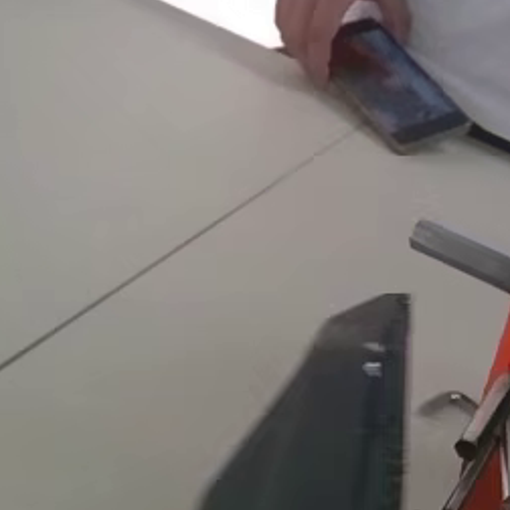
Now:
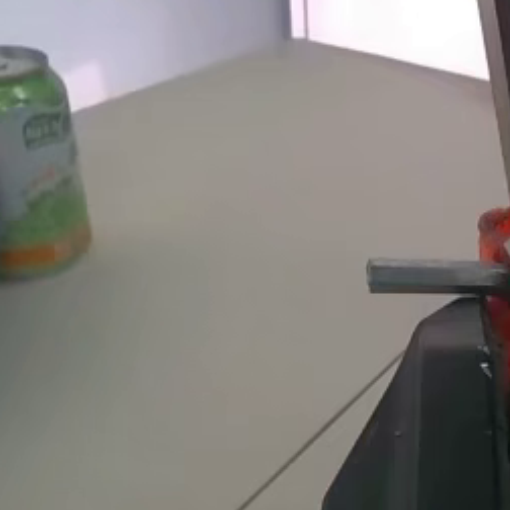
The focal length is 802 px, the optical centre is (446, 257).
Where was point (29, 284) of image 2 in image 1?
out of view
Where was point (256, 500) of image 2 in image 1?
out of view
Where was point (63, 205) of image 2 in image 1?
out of view
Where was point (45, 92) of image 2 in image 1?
out of view
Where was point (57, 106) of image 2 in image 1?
out of view
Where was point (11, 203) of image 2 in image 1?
out of view
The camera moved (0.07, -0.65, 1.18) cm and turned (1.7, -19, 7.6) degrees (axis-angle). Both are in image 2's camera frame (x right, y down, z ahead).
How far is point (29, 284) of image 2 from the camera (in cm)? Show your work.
In image 1: out of view, so can't triangulate
Estimated depth ≈ 44.3 cm
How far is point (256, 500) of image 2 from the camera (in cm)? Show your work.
In image 1: out of view, so can't triangulate
Estimated depth ≈ 31.0 cm
